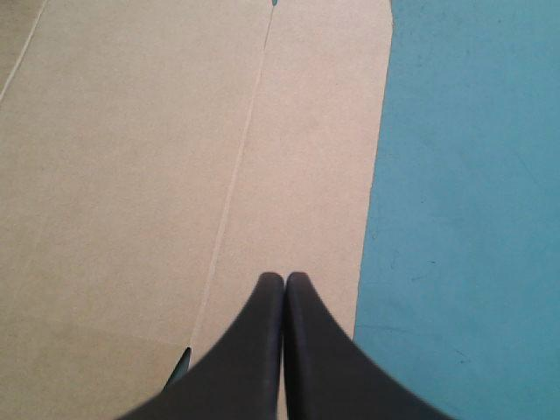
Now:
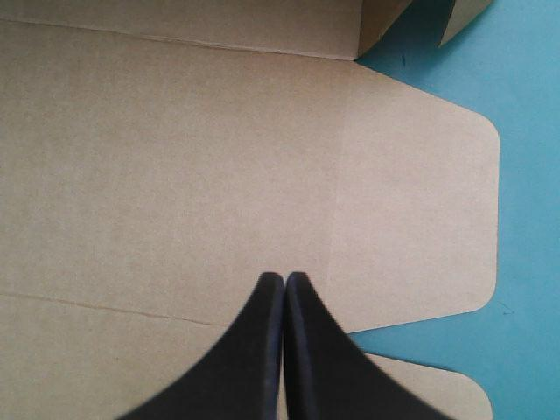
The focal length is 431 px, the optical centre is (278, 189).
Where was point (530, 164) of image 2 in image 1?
[479, 223]
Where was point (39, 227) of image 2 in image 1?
[29, 282]
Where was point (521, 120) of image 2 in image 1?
[469, 184]
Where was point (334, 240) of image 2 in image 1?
hidden
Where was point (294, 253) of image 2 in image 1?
hidden
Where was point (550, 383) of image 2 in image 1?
out of view
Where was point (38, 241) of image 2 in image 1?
[26, 296]
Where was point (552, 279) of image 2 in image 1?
[502, 328]
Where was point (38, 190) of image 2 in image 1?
[30, 246]
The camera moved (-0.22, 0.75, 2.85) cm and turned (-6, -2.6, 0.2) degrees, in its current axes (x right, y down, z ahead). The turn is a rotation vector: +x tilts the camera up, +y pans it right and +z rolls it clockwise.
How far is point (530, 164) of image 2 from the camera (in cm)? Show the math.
Same point in image 1: (479, 223)
Lens distortion: small
Without the rotation = (479, 223) rotated by (6, 2.6, -0.2) degrees = (503, 177)
Shift in x = 503 - 530 = -27 px
Pixels from centre = 503 - 278 = 225 px
Depth = (focal length * move right - pixels from centre * move ahead) / shift = (431 * (-0.22) - 225 * 2.85) / (-27) = (-94.82 - 641.25) / (-27) = -736.07 / (-27) = 27.3 cm
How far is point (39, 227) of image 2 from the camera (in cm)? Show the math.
Same point in image 1: (29, 282)
Lens distortion: small
Without the rotation = (29, 282) rotated by (6, 2.6, -0.2) degrees = (59, 235)
Shift in x = 59 - 39 = 20 px
Pixels from centre = 59 - 278 = -219 px
Depth = (focal length * move right - pixels from centre * move ahead) / shift = (431 * (-0.22) - (-219) * 2.85) / 20 = (-94.82 - (-624.15)) / 20 = 529.33 / 20 = 26.5 cm
